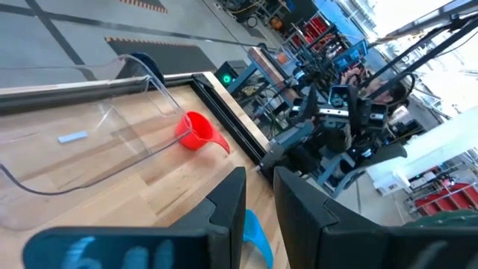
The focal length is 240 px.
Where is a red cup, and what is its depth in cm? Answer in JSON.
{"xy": [205, 134], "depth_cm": 55.5}
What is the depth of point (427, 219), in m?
0.475
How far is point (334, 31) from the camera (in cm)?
341.9
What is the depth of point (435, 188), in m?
4.719
